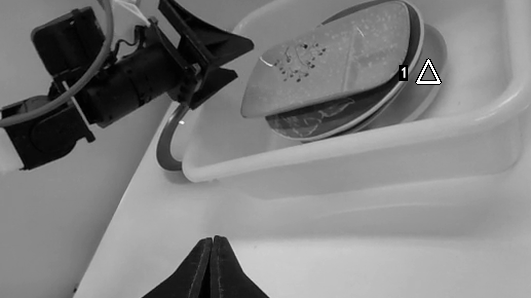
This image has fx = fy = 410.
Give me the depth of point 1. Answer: 18.2 inches
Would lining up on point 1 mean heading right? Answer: yes
